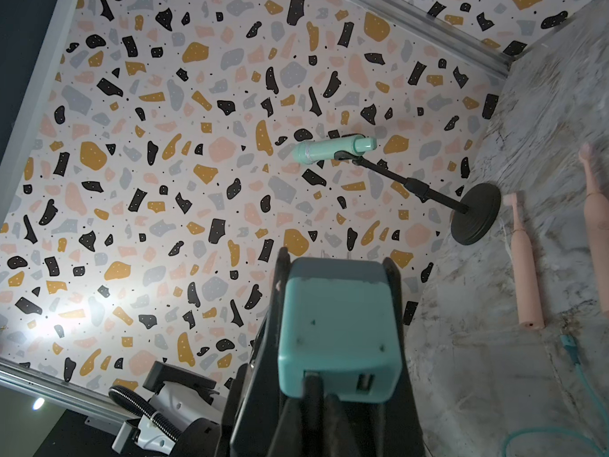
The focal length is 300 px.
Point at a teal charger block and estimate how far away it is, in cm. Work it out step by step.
Location: (339, 341)
Edge pixels: (281, 326), (397, 333)
Size in pixels = √((397 - 281)² + (333 - 326)²) = 116 px
Actual size ≈ 4.0 cm
Depth = focal length × actual size / size in pixels = 300 × 4.0 / 116 = 10.3 cm
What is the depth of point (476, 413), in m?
0.403
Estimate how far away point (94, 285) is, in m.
0.691
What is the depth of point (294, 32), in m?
0.677
